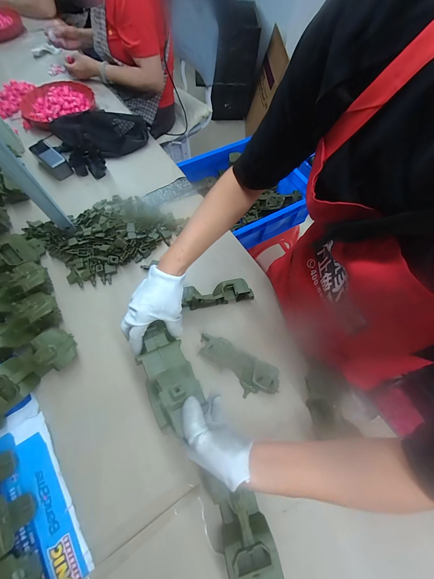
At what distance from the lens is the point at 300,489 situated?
0.284 metres

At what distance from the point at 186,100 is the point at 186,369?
146.3 cm

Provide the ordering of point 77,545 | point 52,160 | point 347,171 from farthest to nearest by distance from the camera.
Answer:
1. point 52,160
2. point 77,545
3. point 347,171

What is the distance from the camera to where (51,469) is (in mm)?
443

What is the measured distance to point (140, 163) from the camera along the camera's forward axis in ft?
2.578

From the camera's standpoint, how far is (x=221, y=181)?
386mm

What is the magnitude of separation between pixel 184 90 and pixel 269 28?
85.1 centimetres

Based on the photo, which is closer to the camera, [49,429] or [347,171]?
[347,171]

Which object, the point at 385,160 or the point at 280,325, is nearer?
the point at 385,160

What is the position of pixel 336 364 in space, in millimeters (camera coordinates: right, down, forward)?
(262, 164, 522)

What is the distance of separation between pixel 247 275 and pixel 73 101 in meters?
0.884

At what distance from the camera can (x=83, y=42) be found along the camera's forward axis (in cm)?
100.8

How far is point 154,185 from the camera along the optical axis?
31.29 inches

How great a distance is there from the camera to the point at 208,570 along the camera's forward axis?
0.399 meters

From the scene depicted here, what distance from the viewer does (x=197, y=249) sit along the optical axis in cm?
38.9

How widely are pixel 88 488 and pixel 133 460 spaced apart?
80mm

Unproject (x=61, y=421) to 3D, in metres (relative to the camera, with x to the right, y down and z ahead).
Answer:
(-0.308, 0.261, 0.479)

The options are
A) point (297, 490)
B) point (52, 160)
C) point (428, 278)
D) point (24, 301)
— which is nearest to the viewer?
point (428, 278)

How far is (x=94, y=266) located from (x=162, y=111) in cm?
86.6

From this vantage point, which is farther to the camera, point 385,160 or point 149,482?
point 149,482

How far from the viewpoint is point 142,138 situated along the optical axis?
0.781 metres

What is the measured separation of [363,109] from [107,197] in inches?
29.98

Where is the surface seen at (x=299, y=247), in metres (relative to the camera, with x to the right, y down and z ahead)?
(0.192, -0.098, 0.549)
